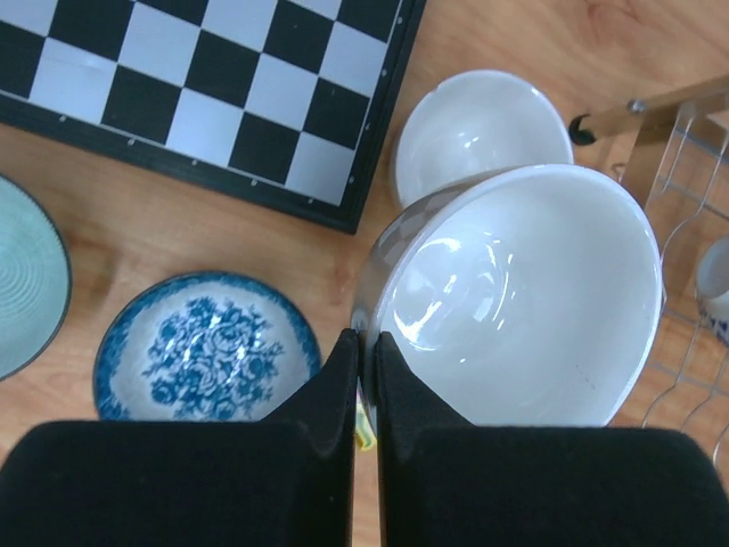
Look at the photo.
Now determine: the surface at (198, 62) or the surface at (443, 270), which is farther from the camera?
[A] the surface at (198, 62)
[B] the surface at (443, 270)
A
Range to the surface at (133, 286)?
[A] 30.2 cm
[B] 14.3 cm
A
Which has the larger depth value, the surface at (226, 59) or the surface at (543, 62)?
[A] the surface at (543, 62)
[B] the surface at (226, 59)
A
In terms of depth, which comes first from the camera: the surface at (507, 421) or the surface at (316, 125)?
[A] the surface at (507, 421)
[B] the surface at (316, 125)
A
Estimate the true distance between the surface at (507, 421) and the surface at (316, 125).
[A] 77.0 cm
[B] 49.5 cm
[C] 20.4 cm
[D] 31.8 cm
C
how far away is the surface at (198, 62) from the surface at (443, 270)
[A] 33.7 cm
[B] 58.2 cm
[C] 19.5 cm
[D] 11.3 cm
C
Straight-line distance, the surface at (226, 59) to the surface at (133, 286)?
[A] 20.7 cm
[B] 14.6 cm
B
